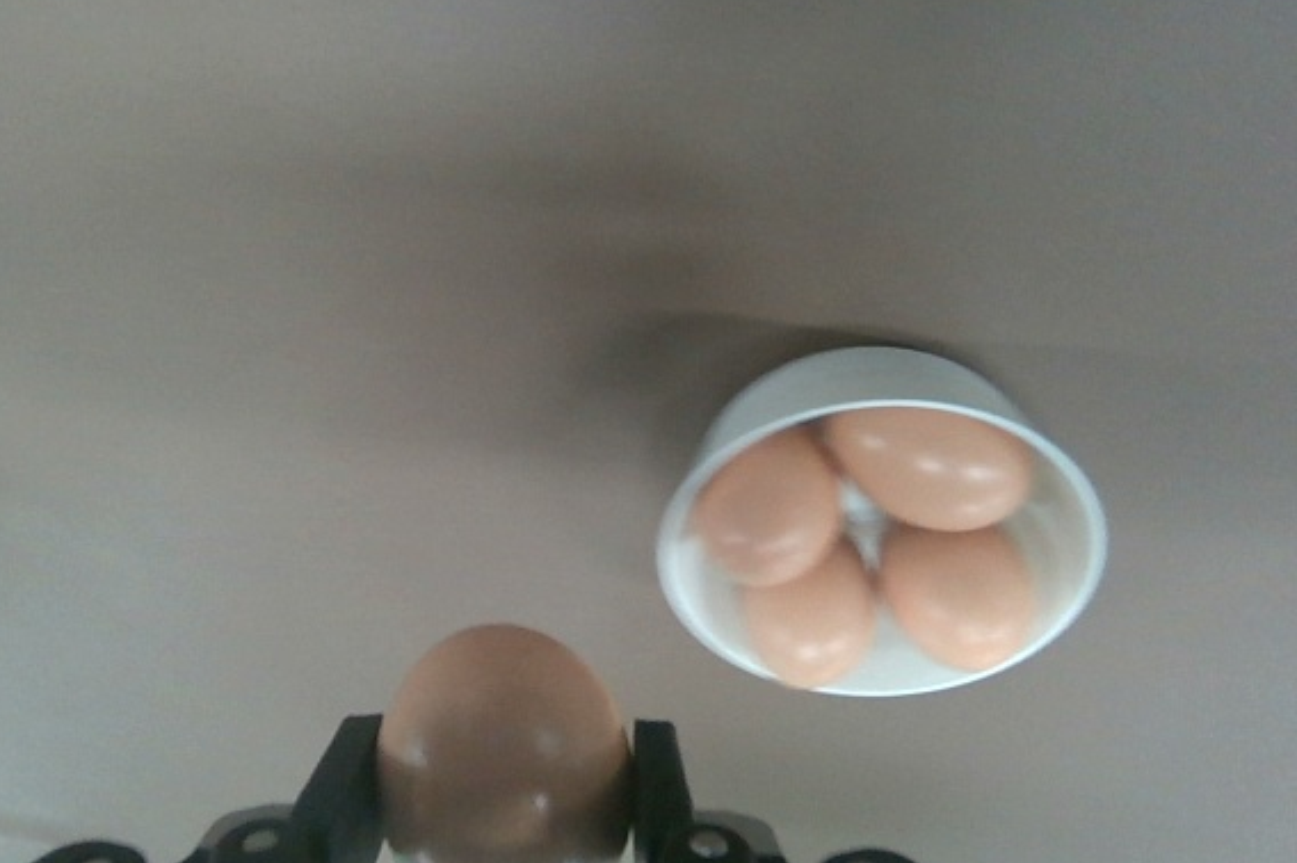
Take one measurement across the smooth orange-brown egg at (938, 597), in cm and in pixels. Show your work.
Real size ~ 4.1 cm
Opposite edges: (883, 596), (1034, 600)
Apparent size = sqrt((1034 - 883)**2 + (600 - 596)**2) = 151 px
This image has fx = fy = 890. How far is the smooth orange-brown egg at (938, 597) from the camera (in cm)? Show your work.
Distance from the camera = focal length * real size / apparent size = 890 * 4.1 / 151 = 24.2 cm
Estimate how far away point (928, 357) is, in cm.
24.8
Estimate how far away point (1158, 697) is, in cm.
33.2
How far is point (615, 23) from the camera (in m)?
0.21
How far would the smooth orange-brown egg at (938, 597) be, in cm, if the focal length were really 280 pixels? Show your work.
Distance from the camera = focal length * real size / apparent size = 280 * 4.1 / 151 = 7.6 cm
